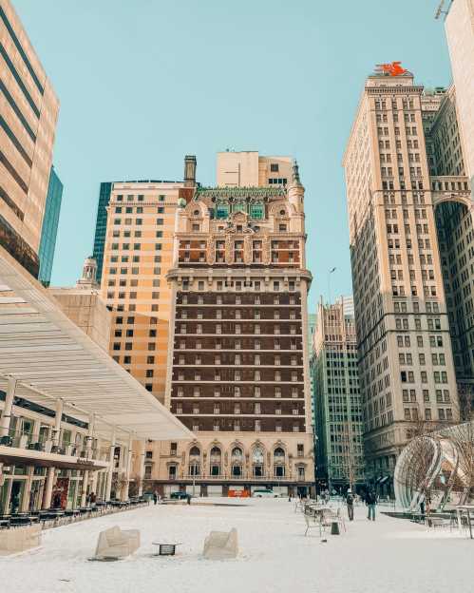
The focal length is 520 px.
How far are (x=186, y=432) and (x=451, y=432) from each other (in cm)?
2693

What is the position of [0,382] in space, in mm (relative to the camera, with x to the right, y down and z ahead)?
(-13376, 4862, 29141)

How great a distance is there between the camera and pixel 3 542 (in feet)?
49.3

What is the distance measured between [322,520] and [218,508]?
77.7 feet

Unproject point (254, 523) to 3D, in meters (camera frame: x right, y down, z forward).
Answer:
(0.95, 12.61, 28.69)

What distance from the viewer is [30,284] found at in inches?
628

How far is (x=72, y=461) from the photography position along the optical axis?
33.2m

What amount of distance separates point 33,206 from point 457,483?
206ft

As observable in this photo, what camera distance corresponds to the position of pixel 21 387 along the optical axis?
101 feet

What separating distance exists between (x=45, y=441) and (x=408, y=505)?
26620mm

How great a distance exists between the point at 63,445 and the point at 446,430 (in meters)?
28.6

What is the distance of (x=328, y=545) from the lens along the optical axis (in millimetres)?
18438

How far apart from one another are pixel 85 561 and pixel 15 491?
22.4 m

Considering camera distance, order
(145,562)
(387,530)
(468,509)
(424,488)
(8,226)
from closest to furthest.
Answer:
(145,562), (468,509), (387,530), (424,488), (8,226)

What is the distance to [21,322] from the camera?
63.6ft

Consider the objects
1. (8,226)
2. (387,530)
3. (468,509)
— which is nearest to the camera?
(468,509)

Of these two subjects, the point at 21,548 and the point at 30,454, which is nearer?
the point at 21,548

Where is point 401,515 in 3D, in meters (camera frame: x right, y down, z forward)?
(10.73, 14.30, 33.66)

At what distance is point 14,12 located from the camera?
212 ft

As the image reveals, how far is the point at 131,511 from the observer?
4009 cm

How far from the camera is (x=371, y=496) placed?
31.0m

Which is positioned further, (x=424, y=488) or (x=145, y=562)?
(x=424, y=488)
